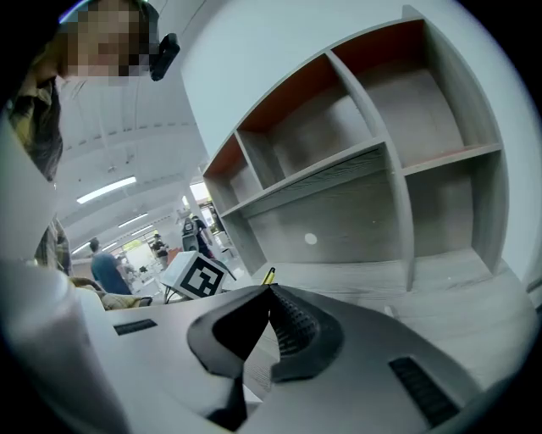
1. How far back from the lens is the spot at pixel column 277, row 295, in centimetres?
9 centimetres
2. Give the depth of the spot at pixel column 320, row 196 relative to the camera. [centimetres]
39 centimetres
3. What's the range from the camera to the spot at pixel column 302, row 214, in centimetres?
46 centimetres
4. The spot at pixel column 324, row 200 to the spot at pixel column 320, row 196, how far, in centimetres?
2 centimetres
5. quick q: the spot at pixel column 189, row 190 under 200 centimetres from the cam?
nope
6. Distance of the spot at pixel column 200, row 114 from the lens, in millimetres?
573 millimetres
